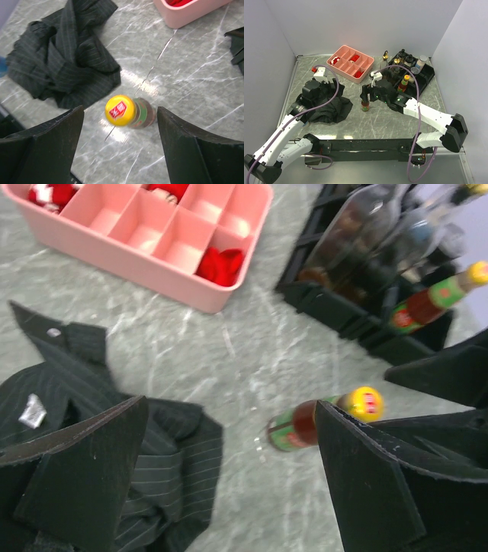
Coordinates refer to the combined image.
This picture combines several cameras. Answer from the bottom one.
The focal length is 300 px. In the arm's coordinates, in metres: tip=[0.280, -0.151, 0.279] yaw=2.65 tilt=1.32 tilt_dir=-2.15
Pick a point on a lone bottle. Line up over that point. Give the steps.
Lone bottle: pixel (305, 423)
Spot straight below the gripper: (180, 455)
Gap right in the image ≈ 0.130 m
Gap up in the image ≈ 0.038 m
Image right, in the arm's axes = (cos(yaw), sin(yaw)) = (cos(2.65), sin(2.65)) = (-0.882, 0.472)
Image up, in the arm's axes = (-sin(yaw), cos(yaw)) = (-0.472, -0.882)
Move = gap right × image right + gap up × image up = 0.130 × (-0.882, 0.472) + 0.038 × (-0.472, -0.882) = (-0.133, 0.028) m
New position = tip + move = (0.280, -0.151) + (-0.133, 0.028) = (0.147, -0.123) m
Length of the move = √((-0.133)² + 0.028²) = 0.136 m
Lined up before moving (within 0.02 m)? 0.136 ≥ 0.02, so no
